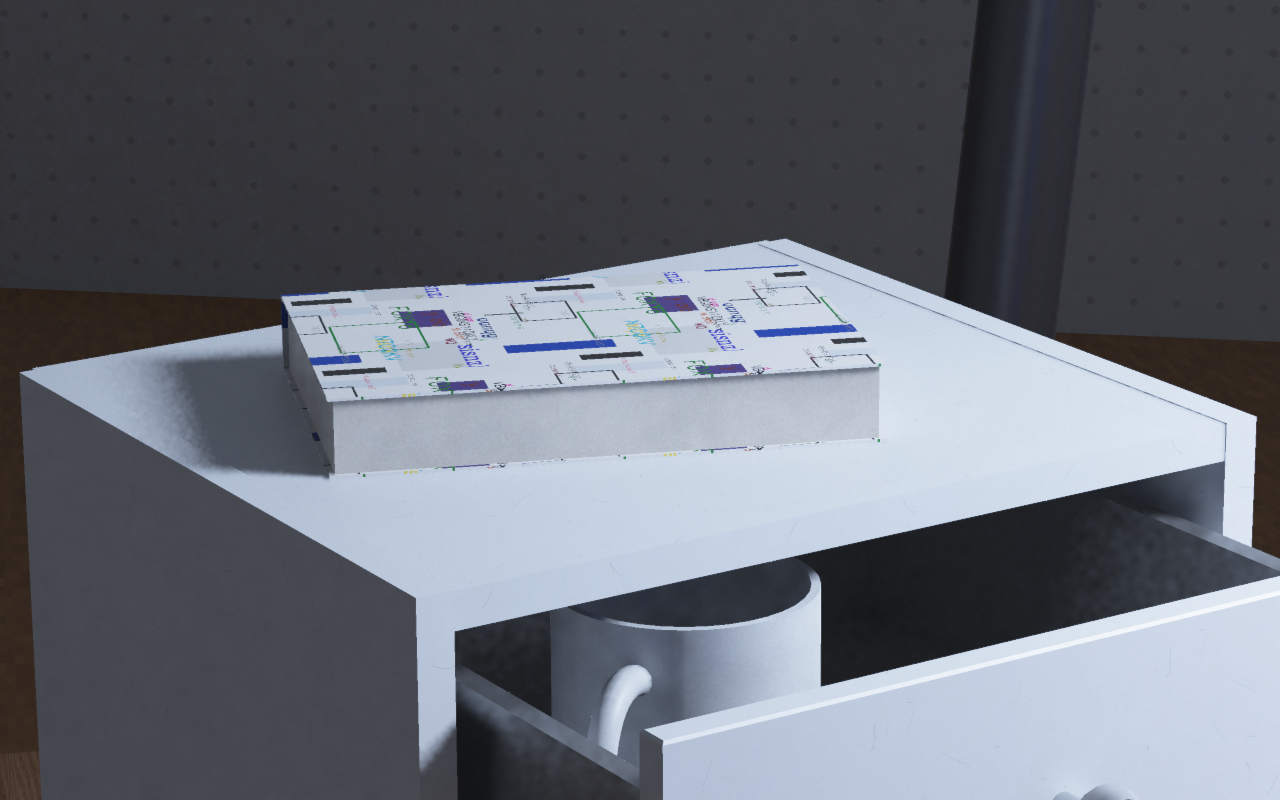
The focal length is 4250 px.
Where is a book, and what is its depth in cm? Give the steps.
Pixel: (576, 370)
Endpoints: (291, 387), (877, 353)
Apparent span = sqrt((877 - 291)^2 + (387 - 353)^2) = 587 px
Actual span: about 20.3 cm
Depth = focal length * actual span / apparent span = 4250 * 20.3 / 587 = 147.0 cm
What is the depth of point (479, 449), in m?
1.364
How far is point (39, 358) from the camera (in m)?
5.286
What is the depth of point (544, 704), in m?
1.488
